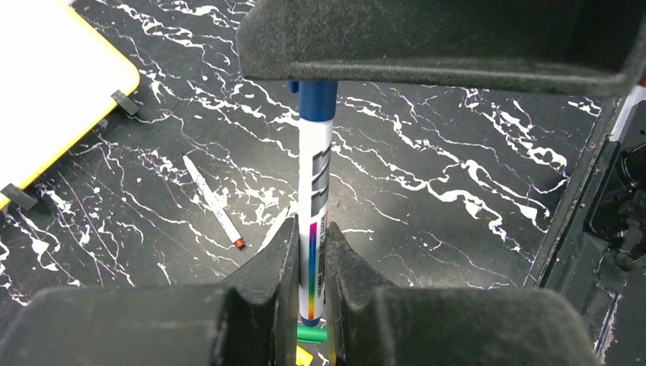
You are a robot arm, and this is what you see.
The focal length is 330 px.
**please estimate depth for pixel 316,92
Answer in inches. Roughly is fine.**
3 in

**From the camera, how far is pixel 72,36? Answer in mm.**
368 mm

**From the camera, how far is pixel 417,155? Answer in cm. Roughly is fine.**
39 cm

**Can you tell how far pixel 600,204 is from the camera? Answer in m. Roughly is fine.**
0.36 m

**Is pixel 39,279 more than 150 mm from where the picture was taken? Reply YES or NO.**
YES

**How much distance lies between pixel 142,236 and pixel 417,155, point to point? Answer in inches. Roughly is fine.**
13 in

